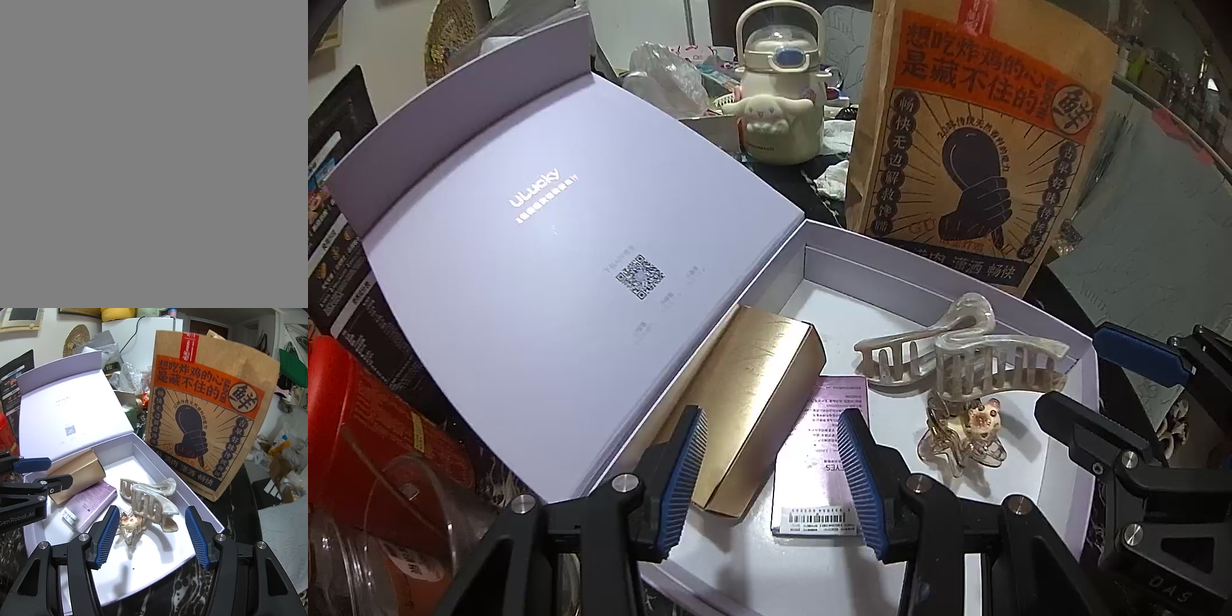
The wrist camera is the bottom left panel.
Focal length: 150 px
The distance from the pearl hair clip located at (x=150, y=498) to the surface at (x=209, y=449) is ten centimetres.
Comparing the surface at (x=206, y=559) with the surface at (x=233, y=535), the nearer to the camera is the surface at (x=206, y=559).
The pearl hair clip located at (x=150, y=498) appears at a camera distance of sixteen centimetres.
